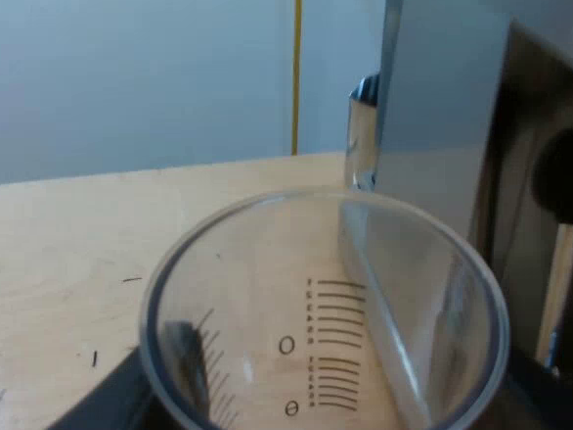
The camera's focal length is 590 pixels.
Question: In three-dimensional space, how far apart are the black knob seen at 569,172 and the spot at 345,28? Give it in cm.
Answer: 82.0 centimeters

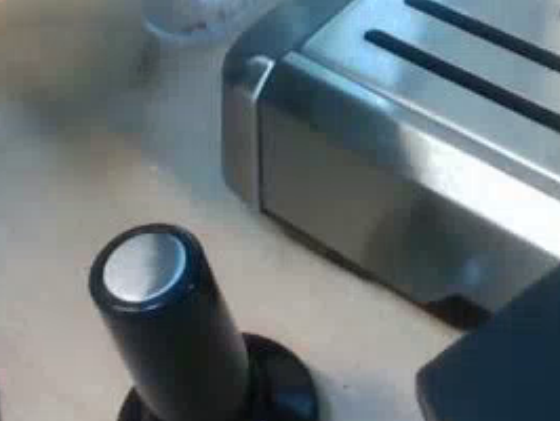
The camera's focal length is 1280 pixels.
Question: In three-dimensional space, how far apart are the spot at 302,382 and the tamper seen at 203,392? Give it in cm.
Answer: 3.6 centimeters

